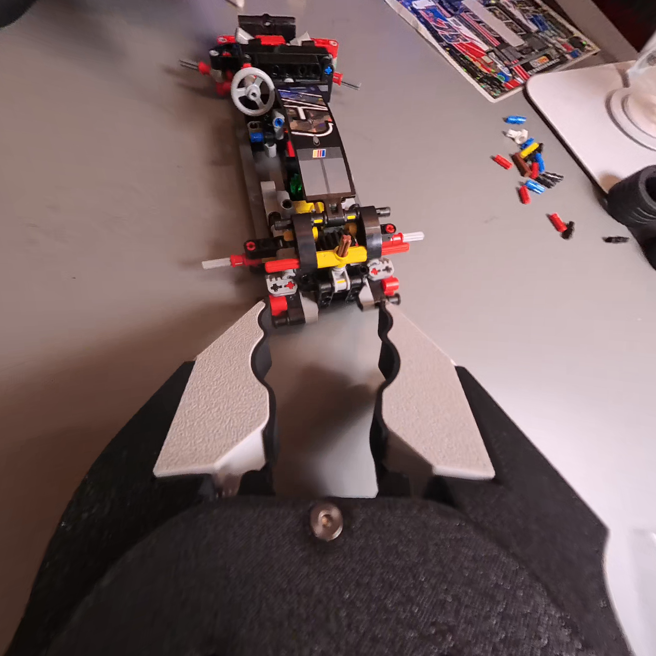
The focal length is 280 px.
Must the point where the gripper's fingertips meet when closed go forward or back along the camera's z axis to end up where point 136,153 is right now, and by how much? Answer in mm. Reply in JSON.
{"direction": "forward", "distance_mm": 33}

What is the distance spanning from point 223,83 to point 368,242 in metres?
0.182

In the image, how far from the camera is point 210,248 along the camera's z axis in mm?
172

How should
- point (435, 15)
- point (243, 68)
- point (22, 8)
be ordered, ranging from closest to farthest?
point (243, 68) < point (22, 8) < point (435, 15)

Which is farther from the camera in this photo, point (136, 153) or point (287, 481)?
point (136, 153)

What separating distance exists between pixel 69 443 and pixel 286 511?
0.462 ft

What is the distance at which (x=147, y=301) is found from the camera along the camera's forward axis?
156mm

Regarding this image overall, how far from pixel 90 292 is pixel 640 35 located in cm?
221.9

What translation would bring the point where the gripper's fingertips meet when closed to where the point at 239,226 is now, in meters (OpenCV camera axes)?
(-0.058, -0.052, 0.027)

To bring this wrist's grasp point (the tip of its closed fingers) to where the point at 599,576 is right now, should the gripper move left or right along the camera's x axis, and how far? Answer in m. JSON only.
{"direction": "right", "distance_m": 0.046}

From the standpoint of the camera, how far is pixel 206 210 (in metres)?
0.179

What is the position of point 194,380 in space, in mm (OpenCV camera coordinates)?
(-41, 16, 85)

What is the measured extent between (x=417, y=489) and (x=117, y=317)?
0.167 metres

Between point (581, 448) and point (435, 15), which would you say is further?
point (435, 15)

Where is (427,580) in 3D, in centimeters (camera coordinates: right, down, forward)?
(1.5, 3.9, 4.3)

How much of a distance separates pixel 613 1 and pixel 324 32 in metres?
2.223

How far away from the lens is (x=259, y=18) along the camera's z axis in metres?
0.189

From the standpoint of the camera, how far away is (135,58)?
21.1cm

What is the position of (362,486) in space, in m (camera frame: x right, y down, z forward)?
(0.018, 0.082, 0.143)

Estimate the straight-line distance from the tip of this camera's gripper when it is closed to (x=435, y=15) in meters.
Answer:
0.359

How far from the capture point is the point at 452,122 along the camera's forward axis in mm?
241

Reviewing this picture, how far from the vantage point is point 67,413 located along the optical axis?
0.134 meters

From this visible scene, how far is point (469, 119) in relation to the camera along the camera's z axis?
0.246 meters

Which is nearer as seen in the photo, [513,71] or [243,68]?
[243,68]

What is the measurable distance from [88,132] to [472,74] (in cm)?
33.3

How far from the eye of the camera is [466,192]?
21.8 centimetres

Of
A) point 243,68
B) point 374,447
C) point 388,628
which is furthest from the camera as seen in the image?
point 243,68
